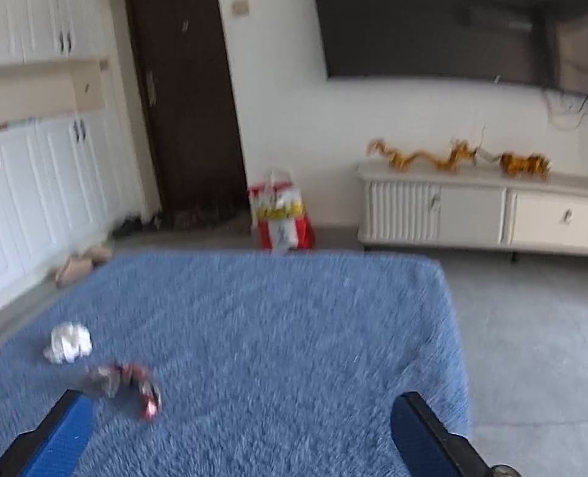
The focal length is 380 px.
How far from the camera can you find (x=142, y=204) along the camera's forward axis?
2.675m

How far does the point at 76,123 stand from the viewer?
211.5cm

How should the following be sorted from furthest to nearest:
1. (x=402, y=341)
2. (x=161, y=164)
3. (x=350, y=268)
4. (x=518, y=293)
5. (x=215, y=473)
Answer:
(x=161, y=164)
(x=518, y=293)
(x=350, y=268)
(x=402, y=341)
(x=215, y=473)

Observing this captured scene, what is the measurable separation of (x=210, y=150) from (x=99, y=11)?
1418mm

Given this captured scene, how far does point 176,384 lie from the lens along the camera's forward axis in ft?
1.117

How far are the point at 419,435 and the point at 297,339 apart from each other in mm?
318

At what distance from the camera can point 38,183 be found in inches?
72.02

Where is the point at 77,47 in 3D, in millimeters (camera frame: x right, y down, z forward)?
(-1414, -1392, 2044)

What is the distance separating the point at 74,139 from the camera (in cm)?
210.4

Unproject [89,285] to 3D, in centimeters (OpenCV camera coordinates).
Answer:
(-35.2, 7.5, 58.2)

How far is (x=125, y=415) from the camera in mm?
296

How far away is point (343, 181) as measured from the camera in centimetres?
180.5

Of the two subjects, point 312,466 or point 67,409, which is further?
point 312,466

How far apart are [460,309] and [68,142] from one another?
2348 mm

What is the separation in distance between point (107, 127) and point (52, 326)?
2387 millimetres

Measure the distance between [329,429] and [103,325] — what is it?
344 millimetres

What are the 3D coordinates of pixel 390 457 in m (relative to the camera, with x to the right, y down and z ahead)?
(0.077, 0.159, 0.240)

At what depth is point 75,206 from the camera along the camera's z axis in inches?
84.01

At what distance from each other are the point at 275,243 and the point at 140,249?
35.27 inches

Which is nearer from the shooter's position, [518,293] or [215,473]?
[215,473]

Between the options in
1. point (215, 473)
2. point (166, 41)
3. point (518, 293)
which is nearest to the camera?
point (215, 473)

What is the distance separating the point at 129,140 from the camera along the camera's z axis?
2515 mm

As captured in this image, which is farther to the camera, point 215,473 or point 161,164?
point 161,164
